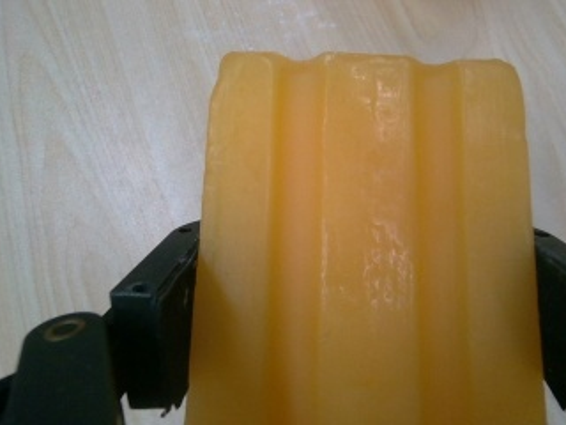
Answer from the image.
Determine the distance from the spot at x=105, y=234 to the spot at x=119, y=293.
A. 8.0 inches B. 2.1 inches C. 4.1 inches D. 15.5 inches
C
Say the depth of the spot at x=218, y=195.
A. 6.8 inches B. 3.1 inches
B
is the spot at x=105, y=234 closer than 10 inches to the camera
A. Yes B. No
A
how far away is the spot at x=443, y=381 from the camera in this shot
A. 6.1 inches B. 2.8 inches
B
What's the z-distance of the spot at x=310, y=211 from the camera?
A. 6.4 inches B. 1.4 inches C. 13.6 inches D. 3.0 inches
D
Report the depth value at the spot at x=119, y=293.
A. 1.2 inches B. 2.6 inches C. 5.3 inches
B
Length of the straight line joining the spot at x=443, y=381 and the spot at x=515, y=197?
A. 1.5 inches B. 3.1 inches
A
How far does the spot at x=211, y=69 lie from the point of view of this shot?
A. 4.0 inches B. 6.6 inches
B
